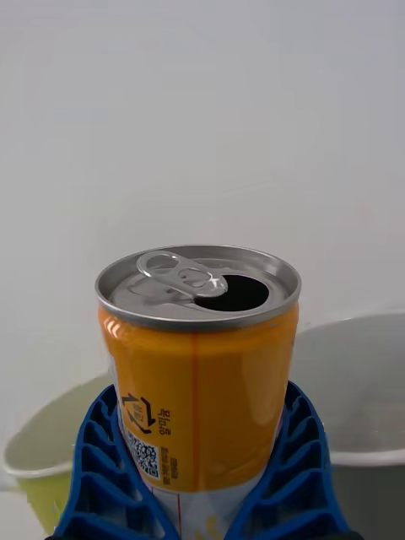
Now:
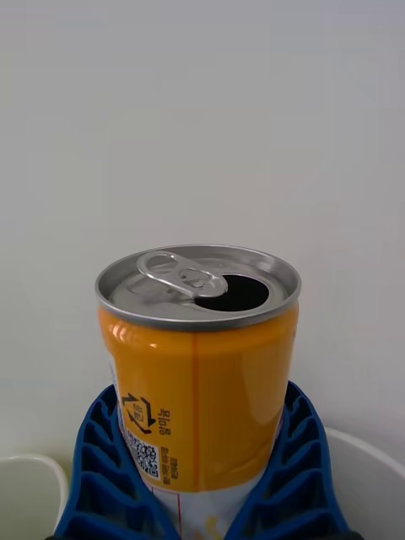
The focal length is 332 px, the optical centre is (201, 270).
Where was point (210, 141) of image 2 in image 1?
[309, 109]
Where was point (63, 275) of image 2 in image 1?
[204, 208]
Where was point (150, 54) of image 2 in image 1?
[271, 58]
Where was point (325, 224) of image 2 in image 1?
[393, 154]
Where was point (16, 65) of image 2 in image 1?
[186, 76]
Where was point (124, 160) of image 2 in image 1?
[250, 127]
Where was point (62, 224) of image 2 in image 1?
[206, 172]
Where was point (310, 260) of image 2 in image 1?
[383, 181]
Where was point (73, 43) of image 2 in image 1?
[223, 58]
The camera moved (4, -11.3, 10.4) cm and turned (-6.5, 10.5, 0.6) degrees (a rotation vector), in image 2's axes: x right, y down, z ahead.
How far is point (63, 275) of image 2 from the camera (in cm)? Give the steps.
Same point in image 1: (204, 208)
Lens distortion: small
Without the rotation = (204, 208) rotated by (6.5, -10.5, -0.6) degrees = (141, 167)
Parallax in y = 167 − 275 = -108 px
Pixels from centre = 167 − 270 = -103 px
Depth = (focal length × move down − pixels from centre × move ahead) ÷ parallax = (332 × (-11.3) − (-103) × 10.4) ÷ (-108) = (-3751.6 − (-1071.2)) ÷ (-108) = -2680.4 ÷ (-108) = 24.8 cm
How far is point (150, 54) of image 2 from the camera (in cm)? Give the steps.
Same point in image 1: (271, 58)
Lens distortion: small
Without the rotation = (271, 58) rotated by (6.5, -10.5, -0.6) degrees = (210, 6)
Parallax in x = 210 − 150 = 60 px
Pixels from centre = 210 − 201 = 9 px
Depth = (focal length × move right − pixels from centre × move ahead) ÷ parallax = (332 × 4 − 9 × 10.4) ÷ 60 = (1328 − 93.6) ÷ 60 = 1234.4 ÷ 60 = 20.6 cm
